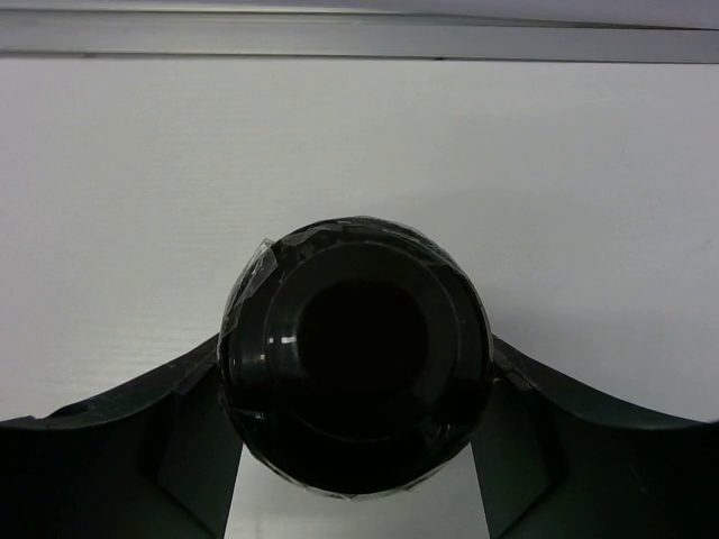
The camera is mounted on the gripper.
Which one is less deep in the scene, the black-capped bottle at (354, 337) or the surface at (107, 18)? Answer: The black-capped bottle at (354, 337).
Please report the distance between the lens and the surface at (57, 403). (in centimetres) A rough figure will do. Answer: About 19 cm.
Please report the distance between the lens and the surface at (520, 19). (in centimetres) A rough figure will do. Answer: About 25 cm.
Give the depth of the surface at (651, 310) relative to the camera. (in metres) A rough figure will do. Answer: About 0.20 m.
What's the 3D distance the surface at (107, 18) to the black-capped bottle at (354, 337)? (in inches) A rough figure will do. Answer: About 10 in.
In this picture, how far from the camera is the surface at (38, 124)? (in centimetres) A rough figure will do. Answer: About 22 cm.
